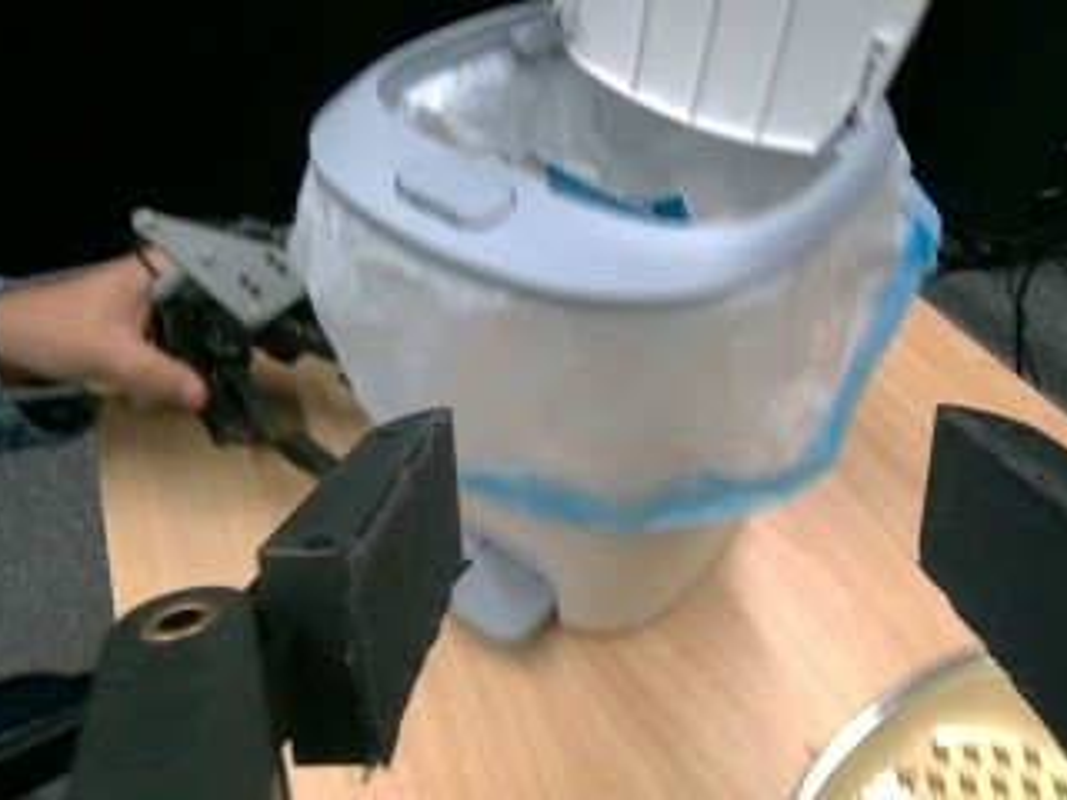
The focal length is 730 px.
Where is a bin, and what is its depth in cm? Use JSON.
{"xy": [625, 335], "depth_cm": 21.0}
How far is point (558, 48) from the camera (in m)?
0.337
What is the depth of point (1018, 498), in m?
0.079
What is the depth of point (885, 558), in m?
0.432
